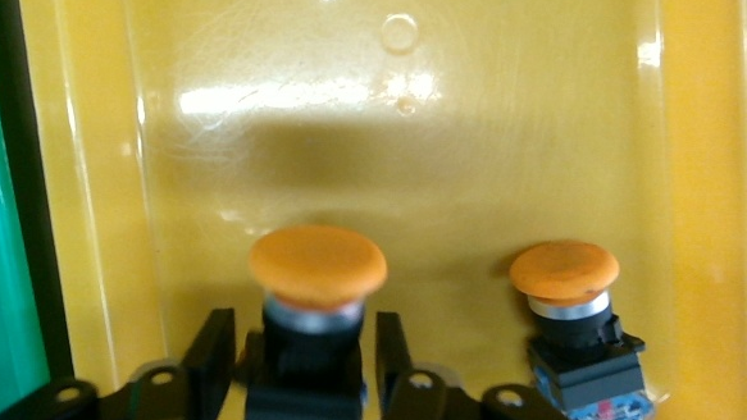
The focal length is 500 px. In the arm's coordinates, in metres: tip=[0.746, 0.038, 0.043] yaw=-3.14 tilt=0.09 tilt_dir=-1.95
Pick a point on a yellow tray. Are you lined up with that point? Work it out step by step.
Yellow tray: pixel (467, 58)
Spot straight below the gripper: (307, 339)
Error right in the image ≈ 0.065 m
Error up in the image ≈ 0.099 m
Image right, in the arm's axes = (cos(yaw), sin(yaw)) = (cos(-3.14), sin(-3.14)) = (-1.000, -0.002)
Image up, in the arm's axes = (-sin(yaw), cos(yaw)) = (0.002, -1.000)
Move = error right × image right + error up × image up = 0.065 × (-1.000, -0.002) + 0.099 × (0.002, -1.000) = (-0.065, -0.099) m
New position = tip + move = (0.746, 0.038) + (-0.065, -0.099) = (0.681, -0.061) m
Length of the move = √((-0.065)² + (-0.099)²) = 0.118 m
Lined up (within 0.02 m)? 0.118 ≥ 0.02, so no
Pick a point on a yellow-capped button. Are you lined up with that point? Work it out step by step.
Yellow-capped button: pixel (315, 266)
Spot straight below the gripper: (307, 339)
Error right in the image ≈ 0.003 m
Error up in the image ≈ 0.029 m
Image right, in the arm's axes = (cos(yaw), sin(yaw)) = (cos(-3.14), sin(-3.14)) = (-1.000, -0.002)
Image up, in the arm's axes = (-sin(yaw), cos(yaw)) = (0.002, -1.000)
Move = error right × image right + error up × image up = 0.003 × (-1.000, -0.002) + 0.029 × (0.002, -1.000) = (-0.003, -0.029) m
New position = tip + move = (0.746, 0.038) + (-0.003, -0.029) = (0.743, 0.009) m
Length of the move = √((-0.003)² + (-0.029)²) = 0.029 m
Lined up (within 0.02 m)? 0.029 ≥ 0.02, so no
